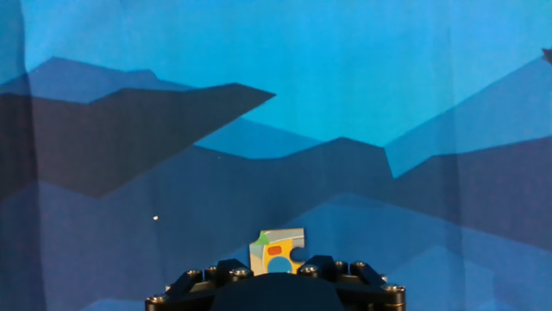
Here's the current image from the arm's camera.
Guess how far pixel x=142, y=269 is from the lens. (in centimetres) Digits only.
29.2
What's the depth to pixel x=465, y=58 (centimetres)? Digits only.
26.3
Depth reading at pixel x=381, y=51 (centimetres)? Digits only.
26.4
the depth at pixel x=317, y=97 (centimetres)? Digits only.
27.0
